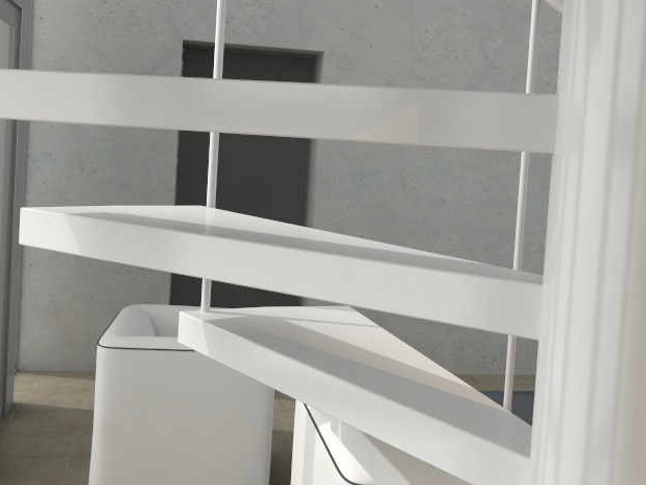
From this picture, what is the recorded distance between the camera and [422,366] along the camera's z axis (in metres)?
1.44

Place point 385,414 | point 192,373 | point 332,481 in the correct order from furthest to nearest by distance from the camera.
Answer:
point 192,373 > point 332,481 > point 385,414

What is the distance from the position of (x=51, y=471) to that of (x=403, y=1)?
11.7 ft

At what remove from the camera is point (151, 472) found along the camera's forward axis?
3.73 metres

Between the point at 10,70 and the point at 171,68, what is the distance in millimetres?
4774

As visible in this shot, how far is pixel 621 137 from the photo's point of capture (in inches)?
33.3

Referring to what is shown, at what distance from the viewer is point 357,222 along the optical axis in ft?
20.0

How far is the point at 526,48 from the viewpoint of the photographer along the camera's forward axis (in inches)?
242

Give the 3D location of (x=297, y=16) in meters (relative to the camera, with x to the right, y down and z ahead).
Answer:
(-0.16, -1.44, 5.86)

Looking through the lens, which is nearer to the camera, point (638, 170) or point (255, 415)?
point (638, 170)

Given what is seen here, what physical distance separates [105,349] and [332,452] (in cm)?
141

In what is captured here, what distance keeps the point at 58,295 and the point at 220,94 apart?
16.6ft

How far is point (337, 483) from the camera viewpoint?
8.03ft

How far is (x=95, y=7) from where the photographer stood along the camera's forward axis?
5.65m

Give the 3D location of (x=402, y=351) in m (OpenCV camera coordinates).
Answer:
(0.13, 0.18, 1.53)

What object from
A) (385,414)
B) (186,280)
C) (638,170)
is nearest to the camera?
(638,170)

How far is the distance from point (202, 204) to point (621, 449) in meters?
5.51

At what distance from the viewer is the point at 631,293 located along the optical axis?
0.85 metres

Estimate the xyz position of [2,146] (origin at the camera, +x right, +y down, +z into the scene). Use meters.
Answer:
(-1.56, -0.47, 4.57)

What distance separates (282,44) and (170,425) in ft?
9.65

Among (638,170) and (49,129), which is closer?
(638,170)

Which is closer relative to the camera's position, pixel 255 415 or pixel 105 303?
pixel 255 415

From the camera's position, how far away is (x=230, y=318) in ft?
5.66
